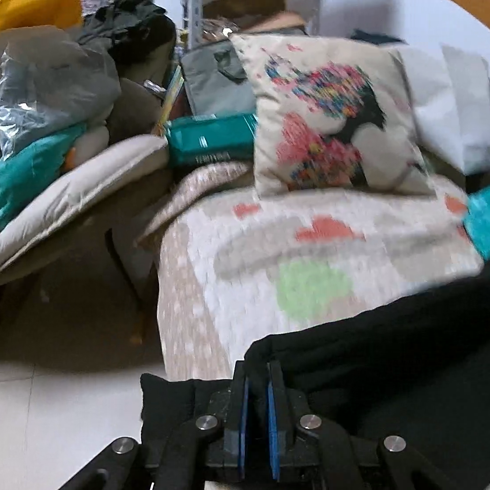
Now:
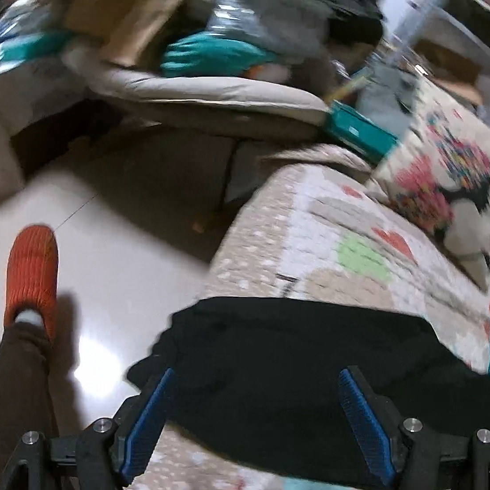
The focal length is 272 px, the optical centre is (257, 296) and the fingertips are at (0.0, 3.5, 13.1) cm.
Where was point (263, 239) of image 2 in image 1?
[199, 354]
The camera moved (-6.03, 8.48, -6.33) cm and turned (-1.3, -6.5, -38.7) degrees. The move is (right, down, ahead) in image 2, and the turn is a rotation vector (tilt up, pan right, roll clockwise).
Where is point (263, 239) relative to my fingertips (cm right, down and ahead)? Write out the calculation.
Match in image 1: (199, 354)
Lens distortion: small
Corrected for the turn = (199, 354) rotated by (1.3, 6.5, 38.7) degrees = (208, 309)
Shift in y = 309 - 239 = 70 px
Pixels from centre = 309 - 296 = 13 px
Depth = (focal length * move down - pixels from centre * move ahead) / shift = (272 * 8.48 - 13 * (-6.33)) / 70 = (2306.56 - (-82.29)) / 70 = 2388.85 / 70 = 34.1 cm
Right of the camera ~ 0.7 cm
Down from the camera ~ -7.3 cm
From the fingertips = (right, down, depth) - fingertips = (0.7, -7.3, 34.1) - (0.0, 3.5, 13.1) = (0.7, -10.8, 21.0) cm
Between the fingers? no
